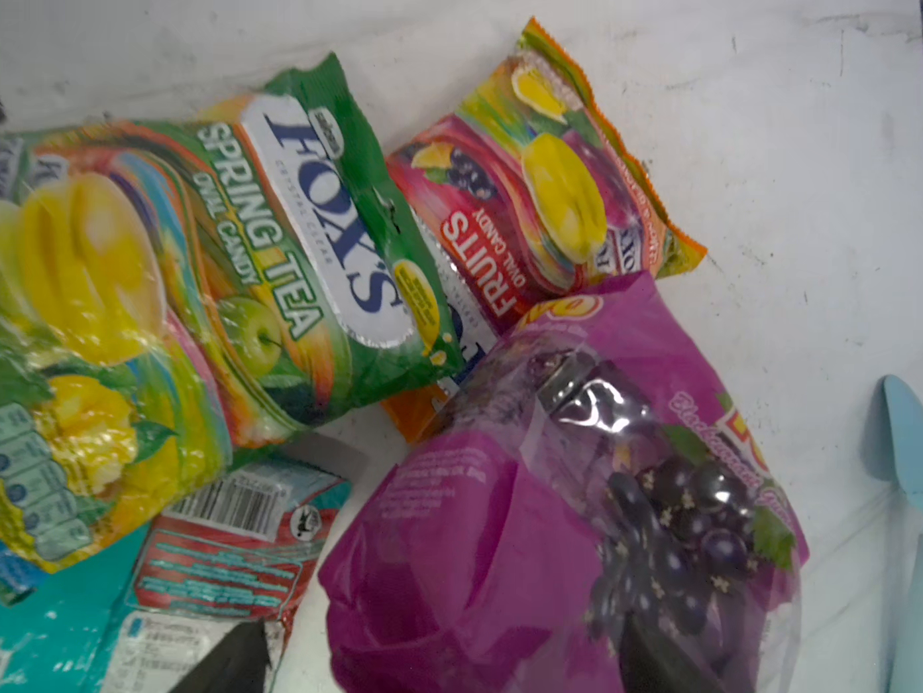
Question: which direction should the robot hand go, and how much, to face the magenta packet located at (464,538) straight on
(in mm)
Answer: right by 5 mm, up by 13 mm

